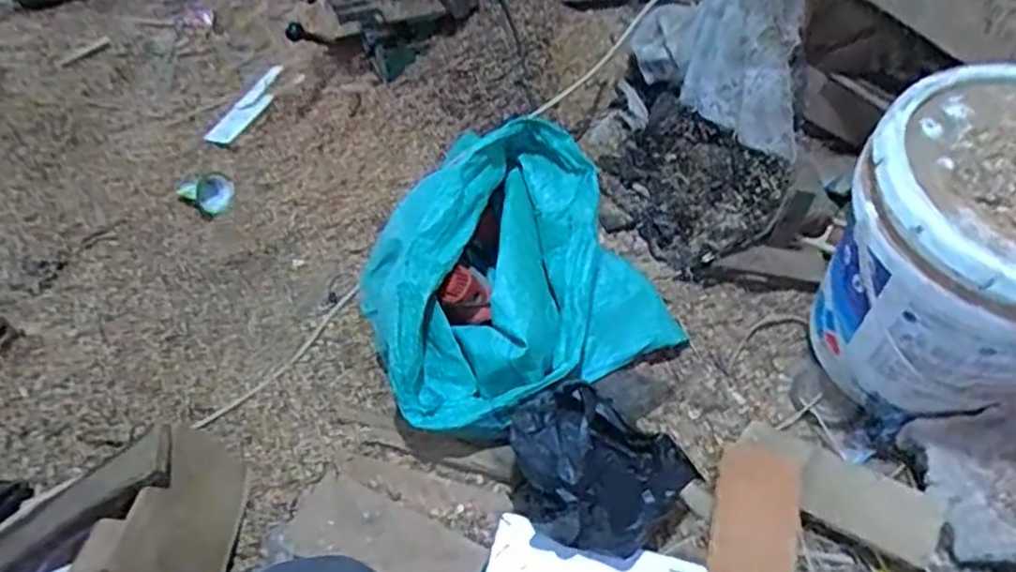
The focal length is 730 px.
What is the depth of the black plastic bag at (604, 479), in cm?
78.0
